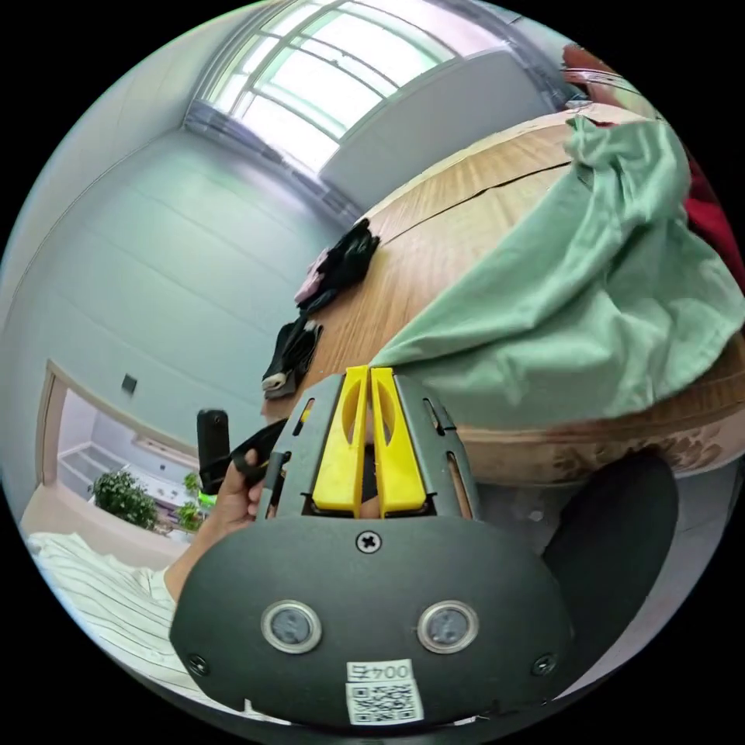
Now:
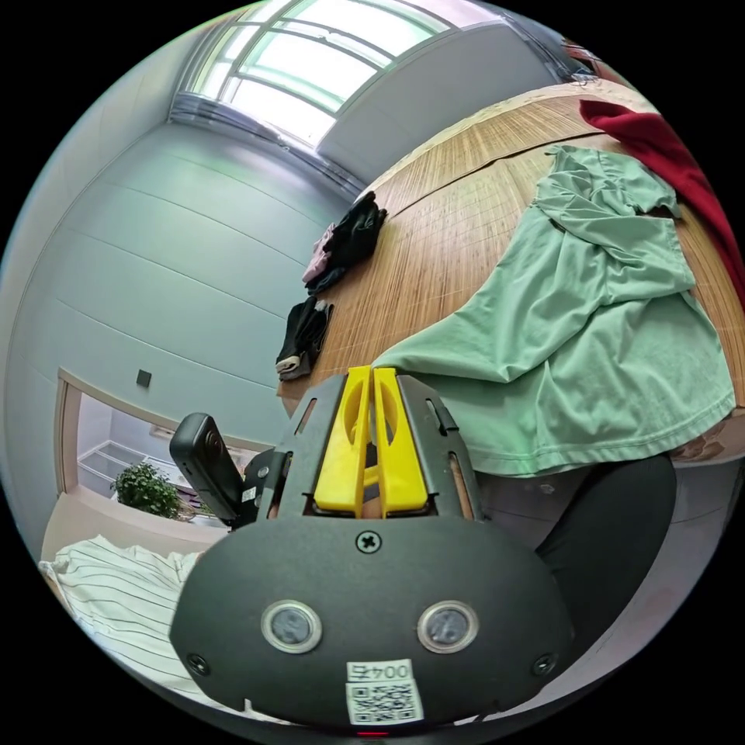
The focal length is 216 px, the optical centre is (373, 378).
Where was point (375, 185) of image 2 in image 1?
[371, 213]
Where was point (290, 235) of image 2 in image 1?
[286, 256]
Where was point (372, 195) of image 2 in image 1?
[366, 221]
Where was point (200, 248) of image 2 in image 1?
[198, 260]
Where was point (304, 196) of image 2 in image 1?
[303, 220]
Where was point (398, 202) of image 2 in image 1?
[391, 229]
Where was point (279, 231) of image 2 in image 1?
[276, 252]
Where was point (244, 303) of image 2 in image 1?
[235, 319]
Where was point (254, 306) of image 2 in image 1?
[245, 323]
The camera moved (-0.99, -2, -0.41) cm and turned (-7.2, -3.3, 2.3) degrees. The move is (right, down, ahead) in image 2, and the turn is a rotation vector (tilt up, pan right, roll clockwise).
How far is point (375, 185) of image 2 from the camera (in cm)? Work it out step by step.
Same point in image 1: (371, 213)
Lens distortion: too large to triangulate
Depth by eye ≈ 155.3 cm
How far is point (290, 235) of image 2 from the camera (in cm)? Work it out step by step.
Same point in image 1: (286, 256)
Lens distortion: too large to triangulate
Depth by eye ≈ 220.4 cm
